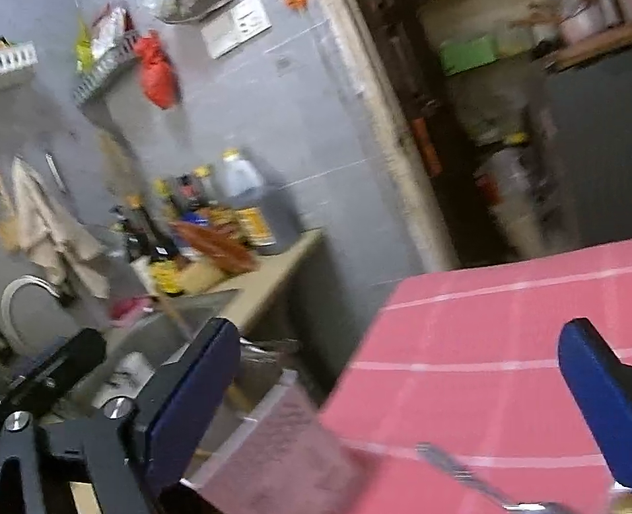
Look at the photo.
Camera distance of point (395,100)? 790 millimeters
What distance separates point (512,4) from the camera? 1511 millimeters
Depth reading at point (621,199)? 946 millimeters
